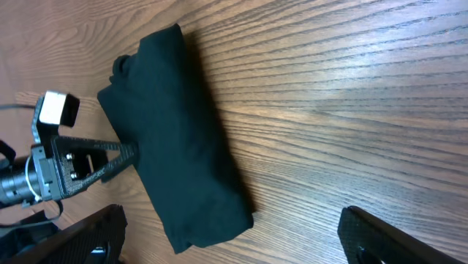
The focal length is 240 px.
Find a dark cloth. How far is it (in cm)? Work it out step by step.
Position in the image: (156, 103)
Edge pixels: (135, 54), (217, 242)
Size in pixels = √((217 − 135)² + (242 − 54)²) = 205 px
Real size ≈ 23.7 cm
Distance from the camera = focal length × real size / size in pixels = 240 × 23.7 / 205 = 27.7 cm
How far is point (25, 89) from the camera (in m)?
0.641
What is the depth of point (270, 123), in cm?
23.9
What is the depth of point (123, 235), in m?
0.093
